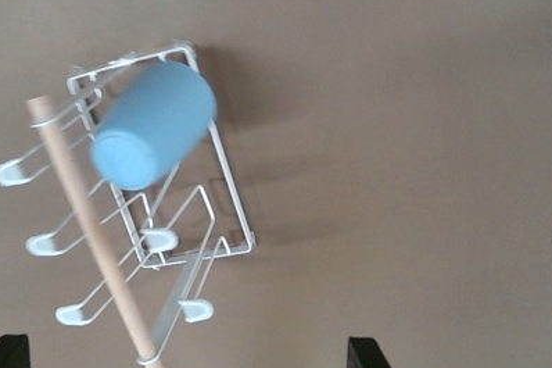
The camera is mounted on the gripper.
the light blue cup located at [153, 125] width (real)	6.8 cm
